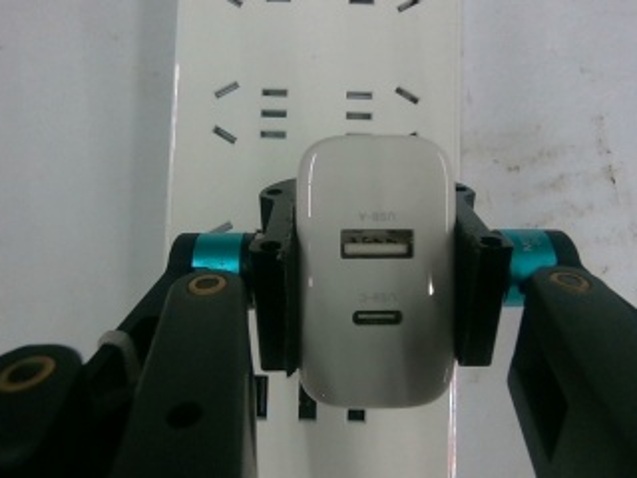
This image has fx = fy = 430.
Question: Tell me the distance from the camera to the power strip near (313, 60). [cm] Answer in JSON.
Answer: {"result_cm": 12.9}

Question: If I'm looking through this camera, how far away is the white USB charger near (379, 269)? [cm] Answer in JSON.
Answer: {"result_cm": 9.1}

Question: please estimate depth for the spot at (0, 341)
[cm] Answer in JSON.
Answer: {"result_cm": 15.6}

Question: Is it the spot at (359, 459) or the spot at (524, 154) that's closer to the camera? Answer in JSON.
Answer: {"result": "spot at (359, 459)"}

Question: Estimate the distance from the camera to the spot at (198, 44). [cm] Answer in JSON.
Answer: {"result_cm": 13.0}

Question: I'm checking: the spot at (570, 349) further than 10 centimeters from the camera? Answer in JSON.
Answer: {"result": false}

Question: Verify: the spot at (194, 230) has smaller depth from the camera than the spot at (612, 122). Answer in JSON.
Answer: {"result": true}

